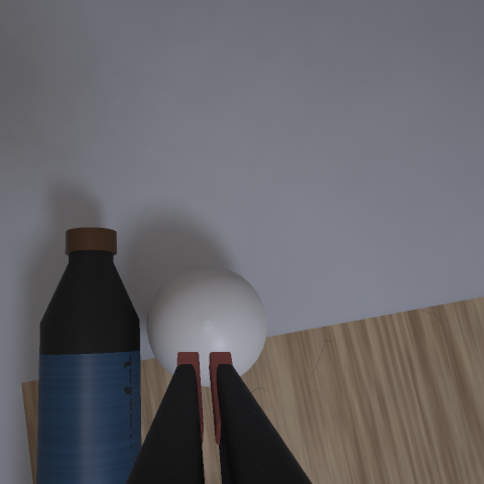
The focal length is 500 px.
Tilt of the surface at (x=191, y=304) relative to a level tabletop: 23°
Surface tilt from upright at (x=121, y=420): 43°
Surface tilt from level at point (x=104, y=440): 27°
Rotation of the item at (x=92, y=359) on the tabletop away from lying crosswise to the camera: 87°
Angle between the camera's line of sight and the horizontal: 79°
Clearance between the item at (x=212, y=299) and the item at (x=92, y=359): 0.005 metres
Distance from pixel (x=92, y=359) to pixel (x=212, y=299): 0.070 metres
